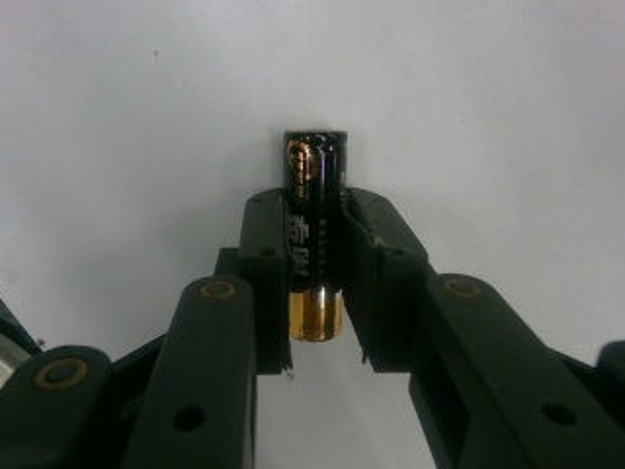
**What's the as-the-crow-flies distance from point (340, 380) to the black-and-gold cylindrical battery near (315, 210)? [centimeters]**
5.8 centimeters

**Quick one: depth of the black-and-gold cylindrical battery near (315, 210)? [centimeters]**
8.5 centimeters

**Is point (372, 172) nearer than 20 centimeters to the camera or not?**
yes

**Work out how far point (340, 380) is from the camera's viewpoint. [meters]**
0.120 meters

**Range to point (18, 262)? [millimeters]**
103 millimeters

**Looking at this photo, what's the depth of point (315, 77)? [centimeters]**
9.8 centimeters

